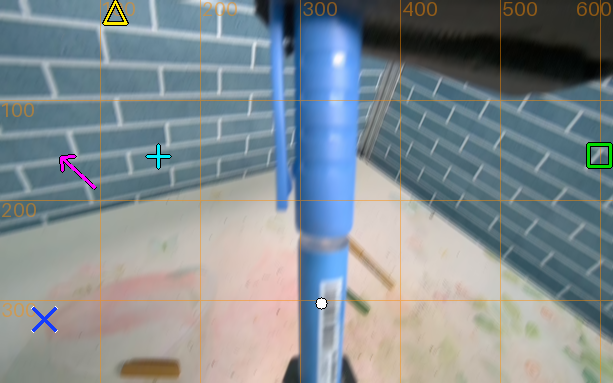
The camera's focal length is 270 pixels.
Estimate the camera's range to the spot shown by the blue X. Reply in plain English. I'd say 31.7cm.
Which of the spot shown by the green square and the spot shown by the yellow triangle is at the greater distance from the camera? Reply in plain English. The farther one is the spot shown by the green square.
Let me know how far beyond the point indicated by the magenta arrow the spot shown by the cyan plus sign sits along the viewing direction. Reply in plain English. Around 8.6cm deeper.
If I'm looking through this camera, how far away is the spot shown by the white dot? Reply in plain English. Maybe 6.1cm.
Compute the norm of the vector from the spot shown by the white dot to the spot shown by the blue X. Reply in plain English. Straight line: 42.0cm.
